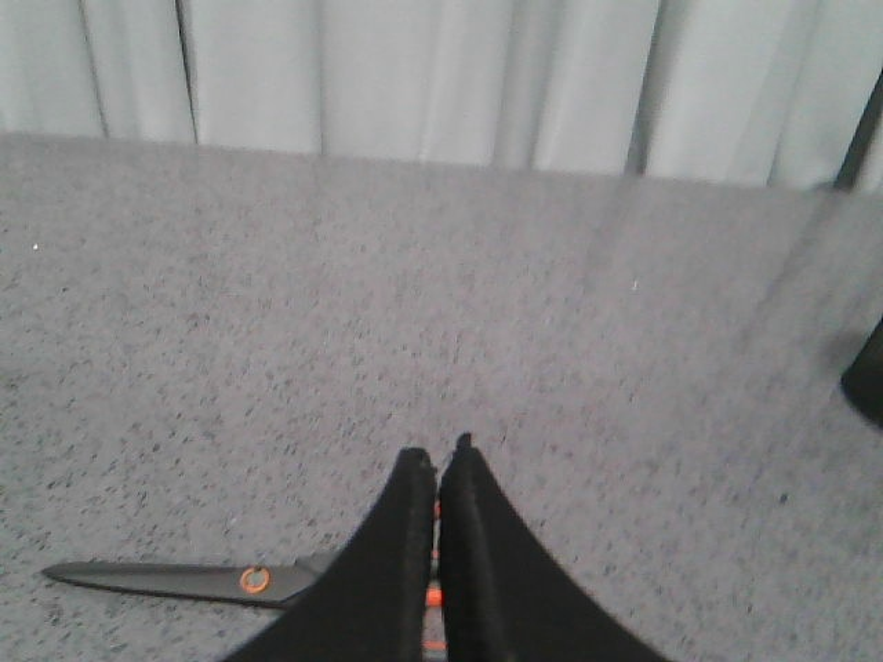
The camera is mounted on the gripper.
Q: how far from the scissors at (181,577) are the gripper tips right now
Reply in plain English.
A: I'd put it at 19.3 centimeters.
